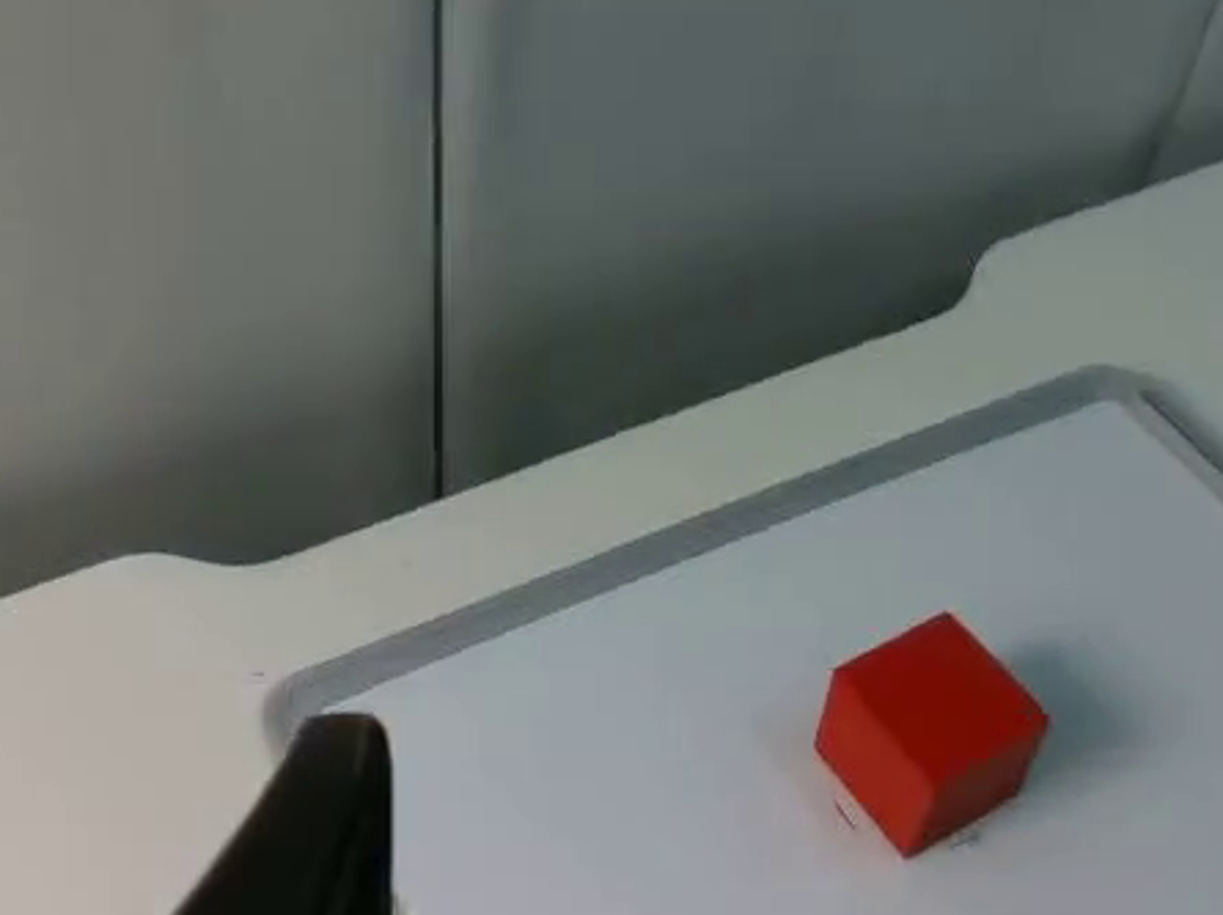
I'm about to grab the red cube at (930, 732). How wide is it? I'd estimate 6.6 cm.
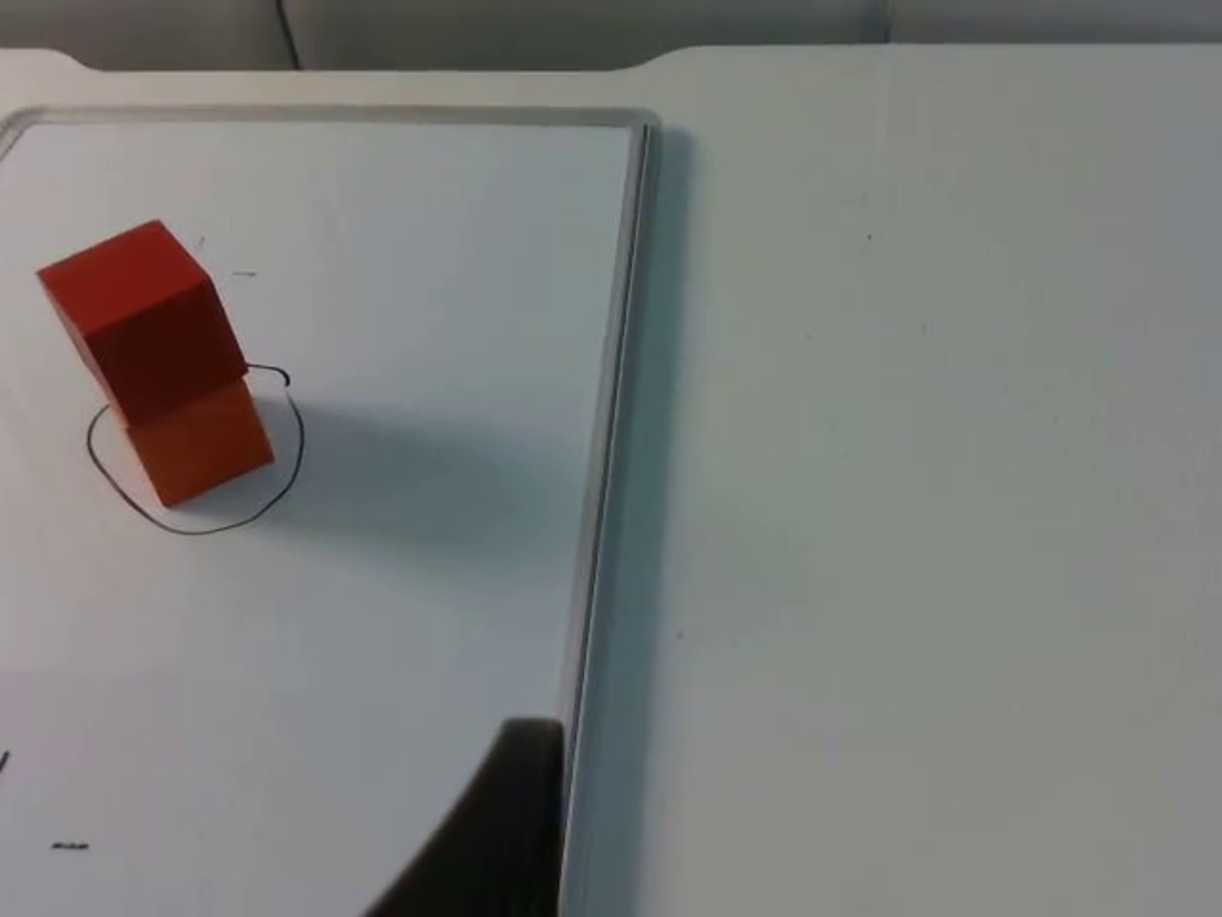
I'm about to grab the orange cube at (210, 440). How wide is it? I'd estimate 4.8 cm.
